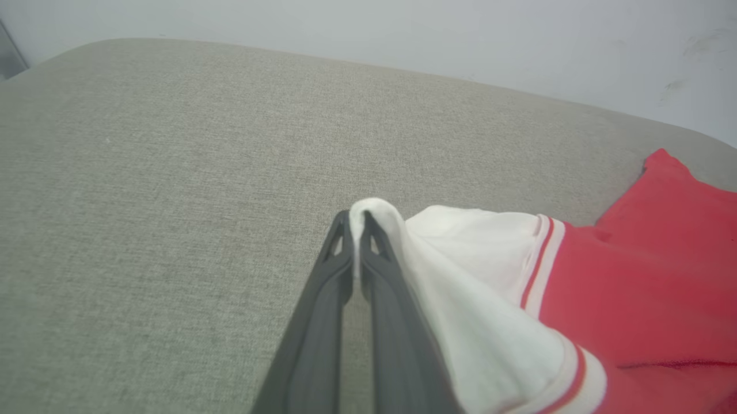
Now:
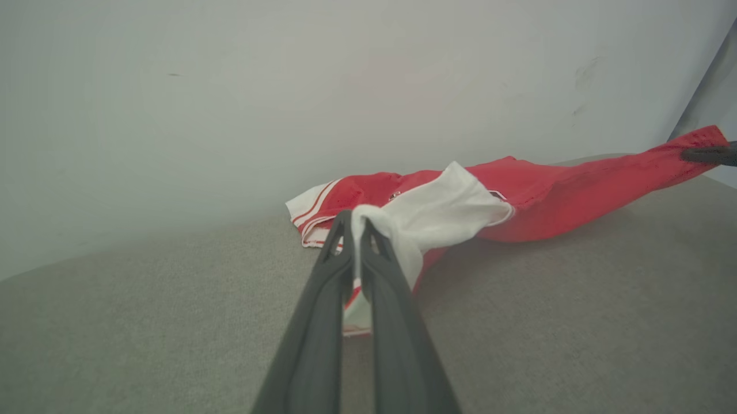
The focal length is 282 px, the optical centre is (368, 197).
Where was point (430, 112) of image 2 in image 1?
[522, 20]
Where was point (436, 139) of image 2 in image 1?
[517, 53]
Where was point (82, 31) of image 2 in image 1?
out of view
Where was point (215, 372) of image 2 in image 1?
[289, 109]
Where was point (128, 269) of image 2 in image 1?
[227, 49]
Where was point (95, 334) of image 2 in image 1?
[201, 70]
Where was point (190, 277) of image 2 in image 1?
[276, 63]
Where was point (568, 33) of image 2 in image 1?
out of view
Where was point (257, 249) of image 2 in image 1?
[332, 66]
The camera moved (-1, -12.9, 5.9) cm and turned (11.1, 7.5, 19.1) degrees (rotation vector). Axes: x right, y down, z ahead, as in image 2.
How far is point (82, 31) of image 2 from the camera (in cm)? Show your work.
In image 1: out of view, so can't triangulate
Depth ≈ 34.0 cm
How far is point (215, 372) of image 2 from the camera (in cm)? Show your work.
In image 1: (289, 109)
Lens distortion: small
Corrected for the turn = (289, 109) rotated by (-11.1, -7.5, -19.1) degrees = (235, 199)
Disparity in y = 199 - 372 = -173 px
Pixels from centre = 199 - 197 = 2 px
Depth = (focal length × move down - pixels from centre × move ahead) / disparity = (282 × (-12.9) - 2 × 5.9) / (-173) = (-3637.8 - 11.8) / (-173) = -3649.6 / (-173) = 21.1 cm
